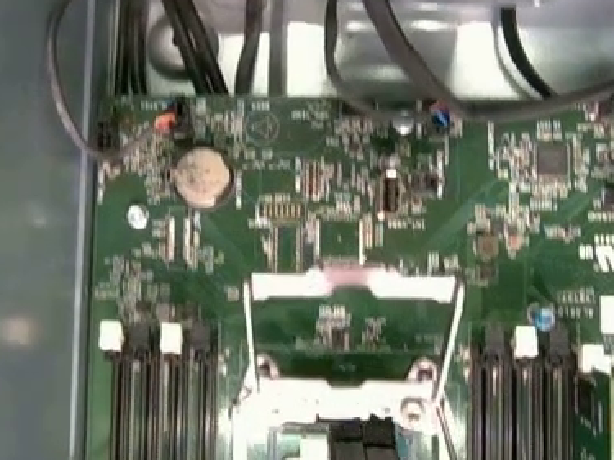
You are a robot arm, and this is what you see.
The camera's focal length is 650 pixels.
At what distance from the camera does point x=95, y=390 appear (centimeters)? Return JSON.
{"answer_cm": 23.0}

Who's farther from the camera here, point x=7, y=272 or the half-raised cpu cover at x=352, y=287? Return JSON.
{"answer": "half-raised cpu cover at x=352, y=287"}

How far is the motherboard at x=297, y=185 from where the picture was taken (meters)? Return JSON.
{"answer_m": 0.230}

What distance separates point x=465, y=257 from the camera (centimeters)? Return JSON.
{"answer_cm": 23.0}

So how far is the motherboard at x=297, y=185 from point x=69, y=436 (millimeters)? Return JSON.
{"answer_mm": 116}

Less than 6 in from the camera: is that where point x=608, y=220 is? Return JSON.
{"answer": false}

